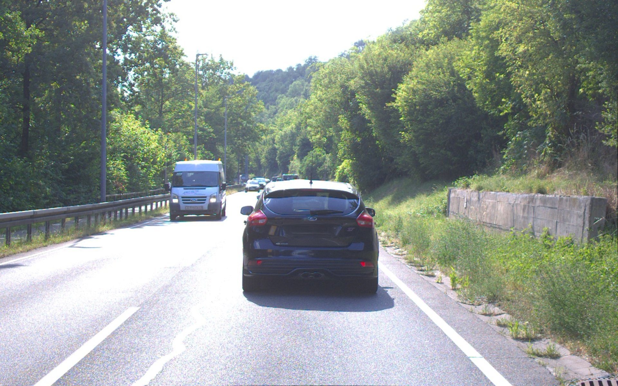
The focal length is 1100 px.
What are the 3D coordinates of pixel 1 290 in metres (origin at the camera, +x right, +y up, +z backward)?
(-4.09, -1.34, -14.76)

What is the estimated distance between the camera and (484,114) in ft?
137

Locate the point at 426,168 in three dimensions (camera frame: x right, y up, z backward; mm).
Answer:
(5554, 952, -51010)

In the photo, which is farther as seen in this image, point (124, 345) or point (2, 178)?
point (2, 178)

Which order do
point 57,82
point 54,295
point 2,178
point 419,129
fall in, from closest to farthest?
point 54,295 < point 2,178 < point 57,82 < point 419,129

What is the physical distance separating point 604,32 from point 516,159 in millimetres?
15280

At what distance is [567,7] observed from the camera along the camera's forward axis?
1949 centimetres

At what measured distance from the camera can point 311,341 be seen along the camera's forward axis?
10076 millimetres

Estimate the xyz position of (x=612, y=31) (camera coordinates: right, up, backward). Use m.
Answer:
(5.03, 2.59, -18.20)

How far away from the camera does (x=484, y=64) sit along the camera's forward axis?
37.2 m

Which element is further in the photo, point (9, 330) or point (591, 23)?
point (591, 23)

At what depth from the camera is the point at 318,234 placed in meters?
13.7

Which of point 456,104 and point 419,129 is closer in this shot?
point 456,104

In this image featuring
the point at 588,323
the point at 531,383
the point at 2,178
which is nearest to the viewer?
the point at 531,383

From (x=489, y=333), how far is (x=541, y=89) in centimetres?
1863

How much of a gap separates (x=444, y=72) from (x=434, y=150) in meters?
4.00

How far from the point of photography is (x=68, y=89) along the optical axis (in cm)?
4334

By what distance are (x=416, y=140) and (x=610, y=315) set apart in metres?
39.6

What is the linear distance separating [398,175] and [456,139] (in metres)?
17.7

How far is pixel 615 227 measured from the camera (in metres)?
16.6

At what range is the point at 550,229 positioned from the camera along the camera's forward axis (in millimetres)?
19373

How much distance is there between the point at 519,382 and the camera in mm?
8150

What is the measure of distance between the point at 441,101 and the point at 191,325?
113 feet
